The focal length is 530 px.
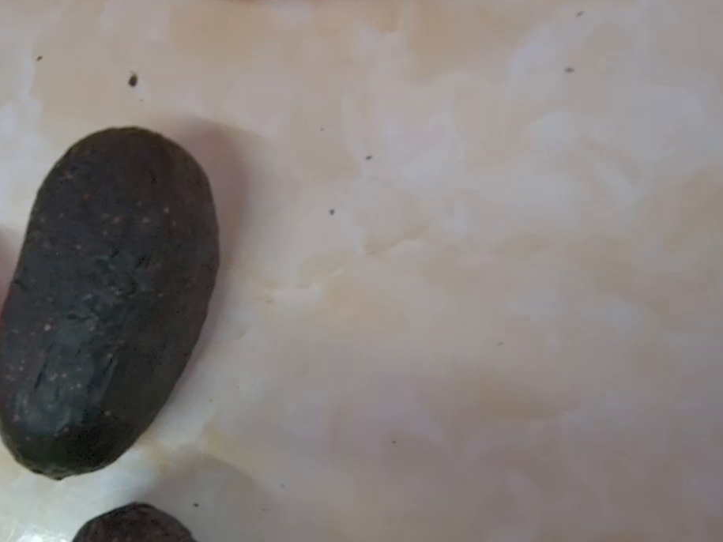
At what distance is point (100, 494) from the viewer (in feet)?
0.482

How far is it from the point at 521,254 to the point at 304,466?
8.4 centimetres

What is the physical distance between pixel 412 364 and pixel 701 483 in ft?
0.248

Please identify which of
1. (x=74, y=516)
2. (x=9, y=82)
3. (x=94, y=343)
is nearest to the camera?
(x=94, y=343)

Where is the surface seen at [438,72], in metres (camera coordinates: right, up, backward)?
(0.020, 0.055, -0.180)

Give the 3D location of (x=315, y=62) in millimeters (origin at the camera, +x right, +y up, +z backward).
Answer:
(-17, 61, -180)

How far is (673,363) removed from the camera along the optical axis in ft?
0.540

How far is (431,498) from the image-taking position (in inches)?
6.02

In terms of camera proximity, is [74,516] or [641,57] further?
[641,57]

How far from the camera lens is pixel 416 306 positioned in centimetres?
16.5

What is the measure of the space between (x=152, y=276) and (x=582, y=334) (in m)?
0.117

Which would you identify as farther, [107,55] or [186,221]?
[107,55]

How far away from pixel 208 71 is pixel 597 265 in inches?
5.09

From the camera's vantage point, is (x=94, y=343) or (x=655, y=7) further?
(x=655, y=7)

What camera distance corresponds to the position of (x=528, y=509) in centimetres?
15.4

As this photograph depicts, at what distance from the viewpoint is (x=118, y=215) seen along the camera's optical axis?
11.7 cm

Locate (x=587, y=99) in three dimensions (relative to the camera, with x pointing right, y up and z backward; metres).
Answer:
(0.060, 0.044, -0.180)

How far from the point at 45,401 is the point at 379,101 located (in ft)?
0.420

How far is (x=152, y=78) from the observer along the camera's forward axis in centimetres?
17.7

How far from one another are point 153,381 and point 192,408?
29 millimetres

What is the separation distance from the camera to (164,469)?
150mm

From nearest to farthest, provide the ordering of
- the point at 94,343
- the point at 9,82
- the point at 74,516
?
the point at 94,343, the point at 74,516, the point at 9,82

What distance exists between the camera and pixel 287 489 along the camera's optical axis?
15.1 cm
